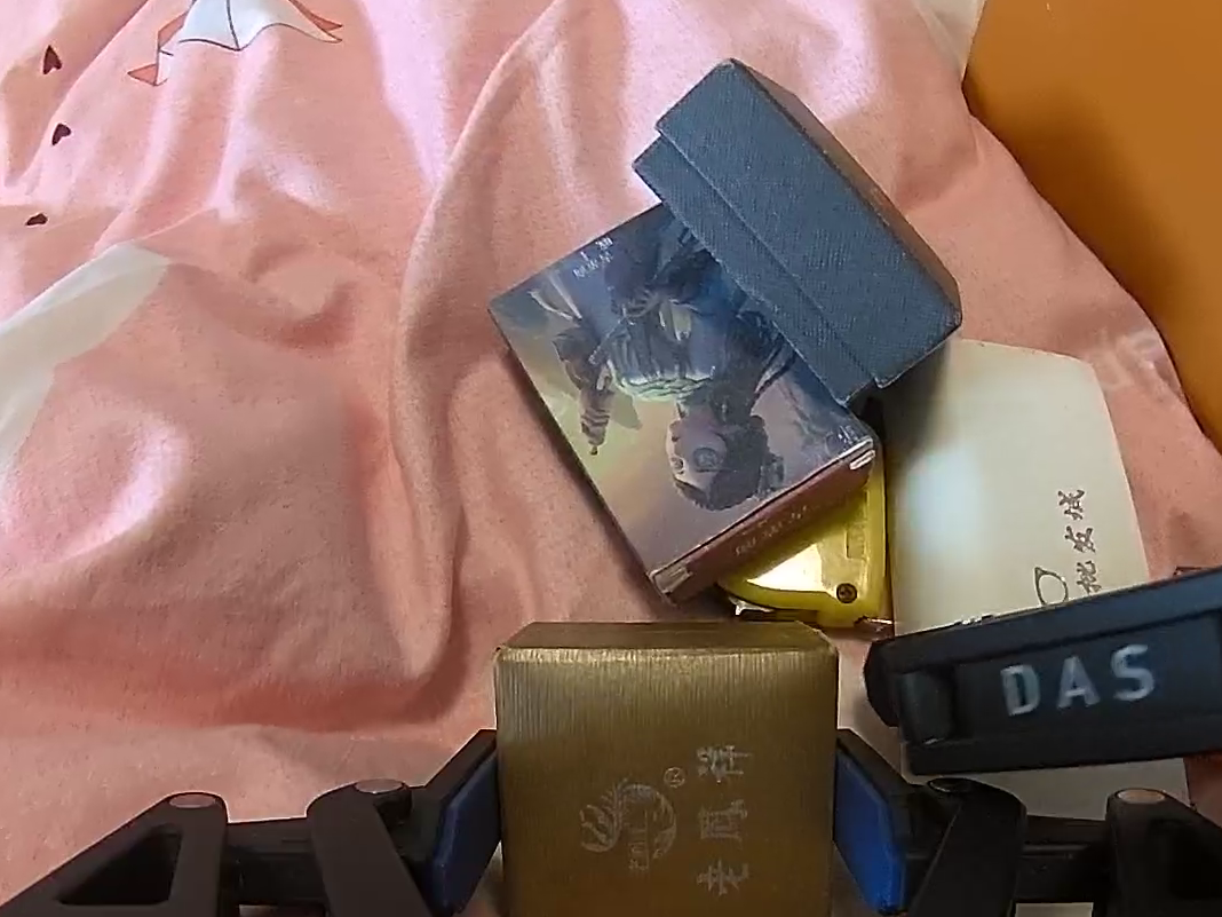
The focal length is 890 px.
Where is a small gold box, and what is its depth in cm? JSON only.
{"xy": [666, 791], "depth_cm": 12.6}
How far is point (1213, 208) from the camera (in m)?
0.192
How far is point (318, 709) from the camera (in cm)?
17.4
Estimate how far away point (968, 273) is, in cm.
24.1
